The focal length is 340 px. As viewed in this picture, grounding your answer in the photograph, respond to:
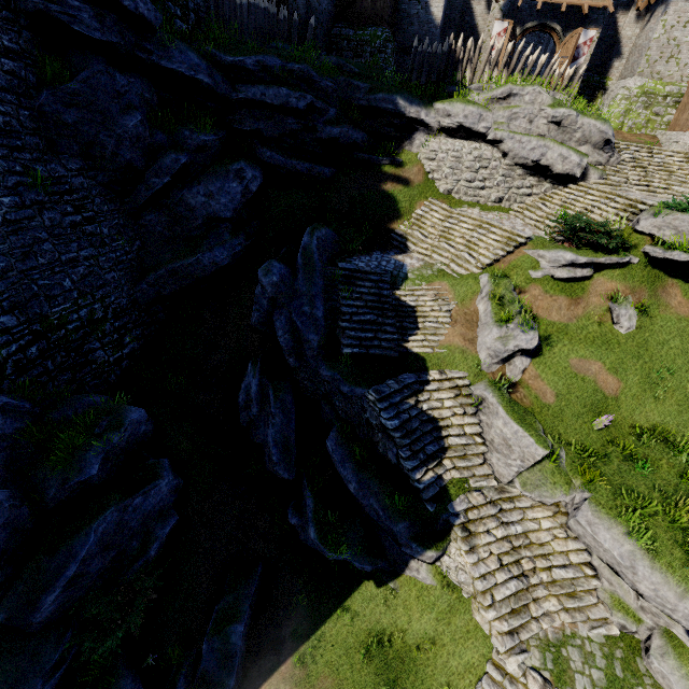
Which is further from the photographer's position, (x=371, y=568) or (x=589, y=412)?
(x=589, y=412)

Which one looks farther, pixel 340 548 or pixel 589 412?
pixel 589 412

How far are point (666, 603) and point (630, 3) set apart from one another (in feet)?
104

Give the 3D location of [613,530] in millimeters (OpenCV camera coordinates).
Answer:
(7468, 5163, 9578)

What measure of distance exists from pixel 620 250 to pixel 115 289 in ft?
62.6

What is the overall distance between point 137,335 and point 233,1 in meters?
14.6

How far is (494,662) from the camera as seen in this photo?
8.99 meters

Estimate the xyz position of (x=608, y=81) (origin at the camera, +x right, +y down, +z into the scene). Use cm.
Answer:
(1754, -1747, 2286)

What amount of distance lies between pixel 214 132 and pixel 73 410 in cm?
1091

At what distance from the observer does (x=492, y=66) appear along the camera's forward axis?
1797cm

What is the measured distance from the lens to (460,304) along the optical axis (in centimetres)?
1392

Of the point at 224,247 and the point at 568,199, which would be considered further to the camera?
the point at 568,199

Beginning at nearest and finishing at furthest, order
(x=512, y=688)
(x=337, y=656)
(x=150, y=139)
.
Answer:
(x=512, y=688) < (x=337, y=656) < (x=150, y=139)

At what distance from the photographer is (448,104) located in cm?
1675

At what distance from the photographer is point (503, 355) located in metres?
12.3

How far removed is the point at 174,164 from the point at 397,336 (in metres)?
10.2

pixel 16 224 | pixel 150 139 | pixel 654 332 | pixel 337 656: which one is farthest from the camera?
pixel 654 332

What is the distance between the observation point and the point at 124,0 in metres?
9.53

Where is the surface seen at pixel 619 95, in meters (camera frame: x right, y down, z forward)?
(16.67, -15.10, 20.88)

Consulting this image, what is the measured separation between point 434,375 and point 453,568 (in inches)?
235

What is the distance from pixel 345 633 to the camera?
10578 mm

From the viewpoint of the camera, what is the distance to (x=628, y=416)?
12227 millimetres

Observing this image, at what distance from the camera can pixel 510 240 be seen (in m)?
14.8
